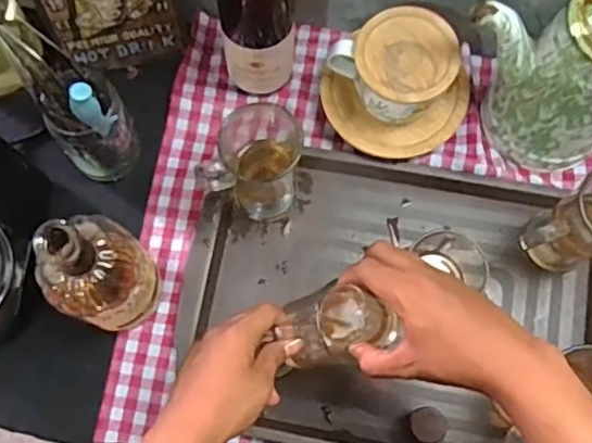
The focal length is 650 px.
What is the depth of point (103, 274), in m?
0.55
